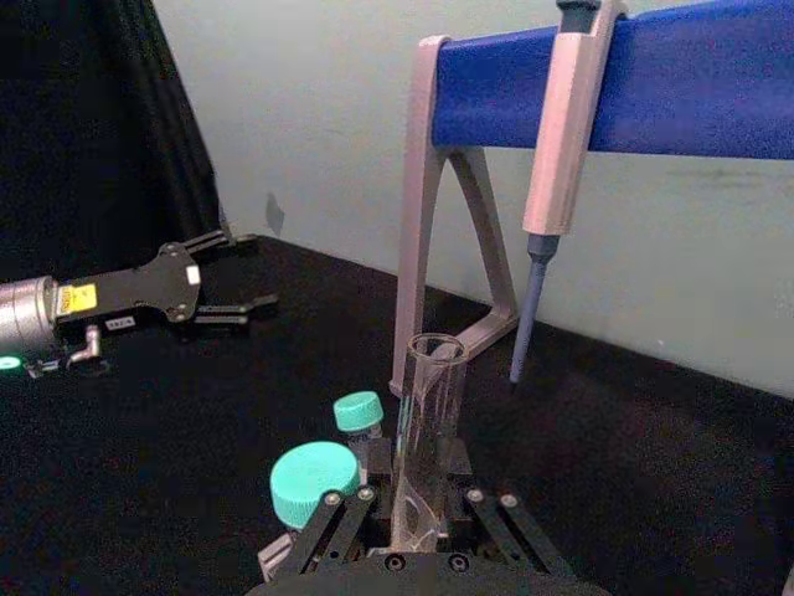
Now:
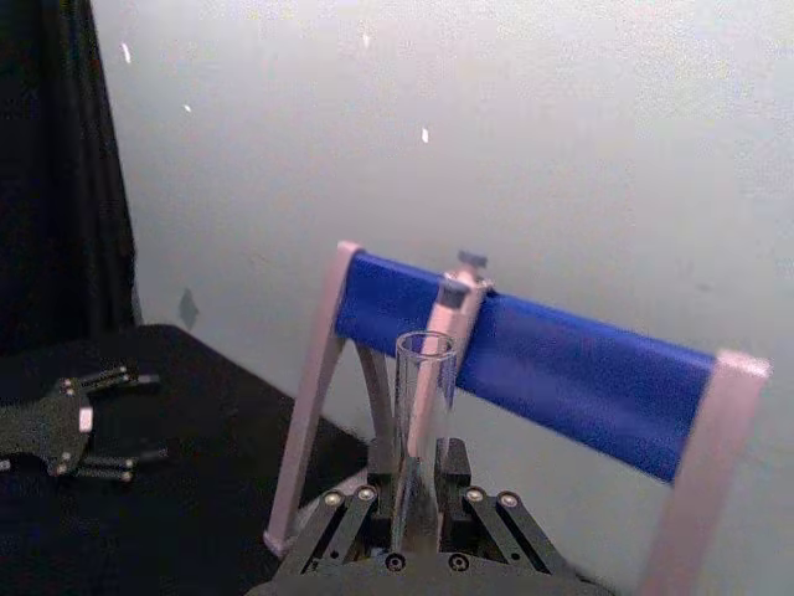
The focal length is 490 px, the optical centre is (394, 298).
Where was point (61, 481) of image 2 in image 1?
[181, 331]
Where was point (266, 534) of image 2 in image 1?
[390, 382]
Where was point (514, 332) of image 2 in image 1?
[662, 50]
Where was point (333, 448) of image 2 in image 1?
[444, 306]
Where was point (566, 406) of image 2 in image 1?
[750, 117]
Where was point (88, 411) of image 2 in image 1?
[195, 268]
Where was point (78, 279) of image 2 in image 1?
[169, 208]
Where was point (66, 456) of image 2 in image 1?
[182, 306]
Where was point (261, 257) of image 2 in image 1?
[336, 130]
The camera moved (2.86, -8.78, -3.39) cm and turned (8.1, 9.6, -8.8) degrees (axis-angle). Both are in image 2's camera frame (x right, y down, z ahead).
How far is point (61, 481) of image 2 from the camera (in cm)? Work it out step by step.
Match in image 1: (181, 331)
Lens distortion: small
Corrected for the turn = (181, 331) rotated by (-8.1, -9.6, 8.8) degrees = (62, 364)
Disparity in y = 364 - 481 = -117 px
Pixels from centre = 364 - 298 = 66 px
Depth = (focal length · move down - pixels from centre · move ahead) / disparity = (490 · (-8.78) - 66 · (-3.39)) / (-117) = (-4302.2 - (-223.74)) / (-117) = -4078.46 / (-117) = 34.9 cm
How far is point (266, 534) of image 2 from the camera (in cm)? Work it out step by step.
Match in image 1: (390, 382)
Lens distortion: small
Corrected for the turn = (390, 382) rotated by (-8.1, -9.6, 8.8) degrees = (286, 449)
Disparity in y = 449 - 534 = -85 px
Pixels from centre = 449 - 298 = 151 px
Depth = (focal length · move down - pixels from centre · move ahead) / disparity = (490 · (-8.78) - 151 · (-3.39)) / (-85) = (-4302.2 - (-511.89)) / (-85) = -3790.31 / (-85) = 44.6 cm
